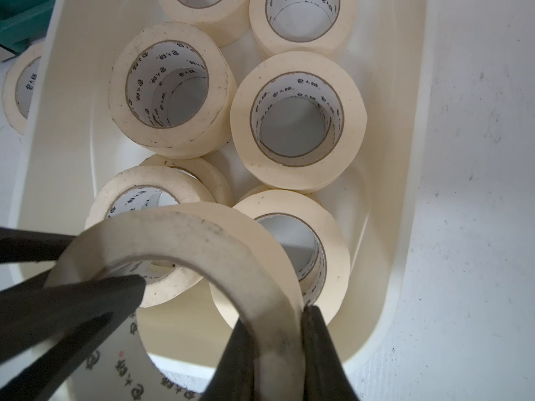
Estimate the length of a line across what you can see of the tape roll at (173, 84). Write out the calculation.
True size ≈ 12.0 cm
Opposite edges: (110, 82), (233, 97)
Size in the image = √((233 - 110)² + (97 - 82)²) = 124 px
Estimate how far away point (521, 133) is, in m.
0.252
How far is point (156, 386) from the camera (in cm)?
11.0
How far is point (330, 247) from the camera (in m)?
0.186
